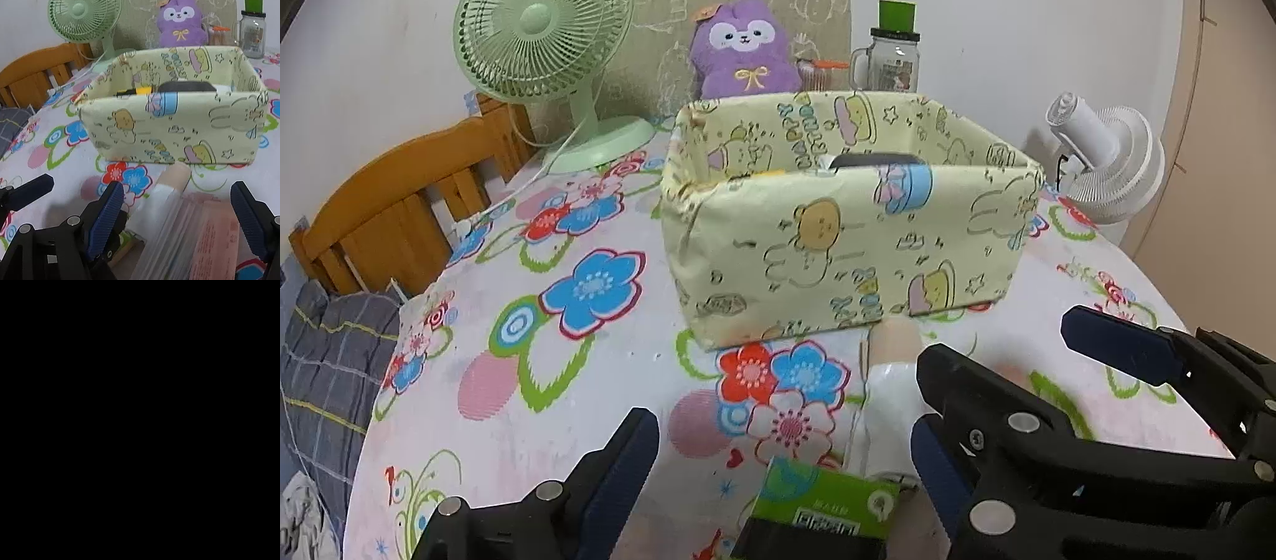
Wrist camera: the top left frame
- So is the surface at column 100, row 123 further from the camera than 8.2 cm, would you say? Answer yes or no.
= yes
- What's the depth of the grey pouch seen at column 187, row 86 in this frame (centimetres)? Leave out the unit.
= 19.4
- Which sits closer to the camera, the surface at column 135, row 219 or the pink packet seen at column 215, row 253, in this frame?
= pink packet seen at column 215, row 253
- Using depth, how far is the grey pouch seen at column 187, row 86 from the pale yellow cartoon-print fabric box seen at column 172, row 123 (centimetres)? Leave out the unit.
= 5.8
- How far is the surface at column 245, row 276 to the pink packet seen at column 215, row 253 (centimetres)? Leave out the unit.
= 3.9
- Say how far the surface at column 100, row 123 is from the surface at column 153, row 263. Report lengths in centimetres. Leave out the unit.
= 14.6
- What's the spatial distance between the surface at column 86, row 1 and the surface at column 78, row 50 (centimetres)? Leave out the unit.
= 31.9
